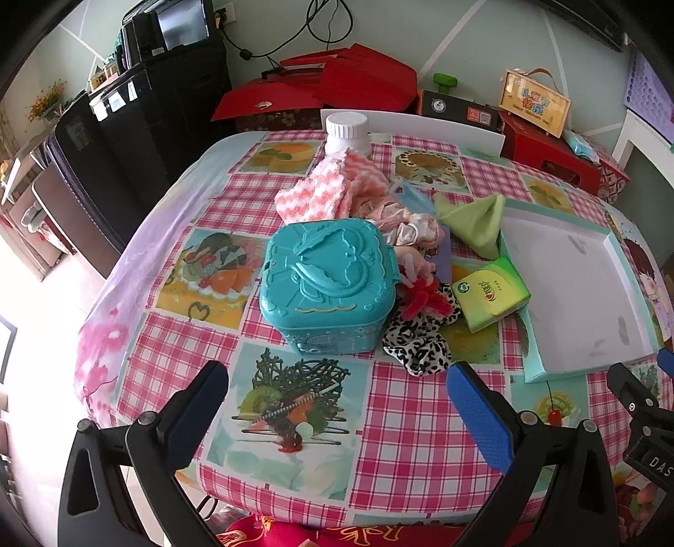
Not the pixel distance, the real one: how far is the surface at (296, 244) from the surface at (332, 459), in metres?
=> 0.154 m
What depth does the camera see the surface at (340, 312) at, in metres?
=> 0.138 m
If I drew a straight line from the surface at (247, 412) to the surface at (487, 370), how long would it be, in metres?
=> 0.204 m
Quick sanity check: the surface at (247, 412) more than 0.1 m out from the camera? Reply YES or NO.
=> YES
